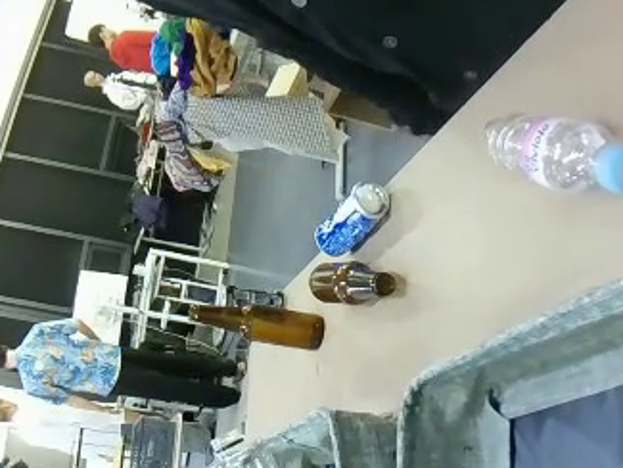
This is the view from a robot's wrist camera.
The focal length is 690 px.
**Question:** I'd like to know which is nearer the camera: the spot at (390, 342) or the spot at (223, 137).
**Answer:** spot at (390, 342)

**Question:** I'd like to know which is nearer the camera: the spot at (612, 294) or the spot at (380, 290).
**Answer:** spot at (612, 294)

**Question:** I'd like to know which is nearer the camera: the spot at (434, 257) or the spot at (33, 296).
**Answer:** spot at (434, 257)

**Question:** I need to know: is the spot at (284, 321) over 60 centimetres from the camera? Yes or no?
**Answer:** yes

